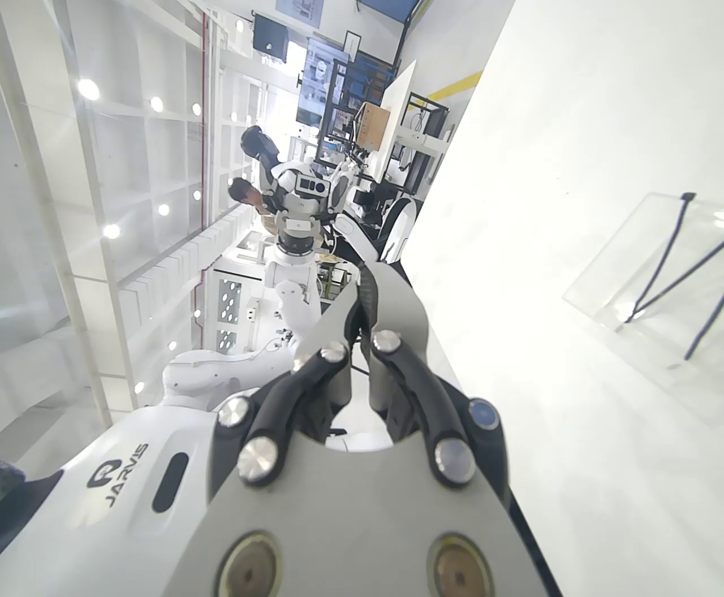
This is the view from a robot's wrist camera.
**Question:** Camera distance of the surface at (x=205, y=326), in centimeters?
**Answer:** Somewhere near 557.2 centimeters.

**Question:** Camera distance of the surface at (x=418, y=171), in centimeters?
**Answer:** Somewhere near 237.0 centimeters.

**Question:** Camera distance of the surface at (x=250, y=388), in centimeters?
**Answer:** Somewhere near 61.2 centimeters.

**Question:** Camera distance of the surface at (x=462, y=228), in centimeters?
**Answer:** Somewhere near 46.3 centimeters.

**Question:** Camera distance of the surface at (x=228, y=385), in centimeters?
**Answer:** Somewhere near 58.3 centimeters.

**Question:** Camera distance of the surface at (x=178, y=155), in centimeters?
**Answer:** Somewhere near 433.4 centimeters.

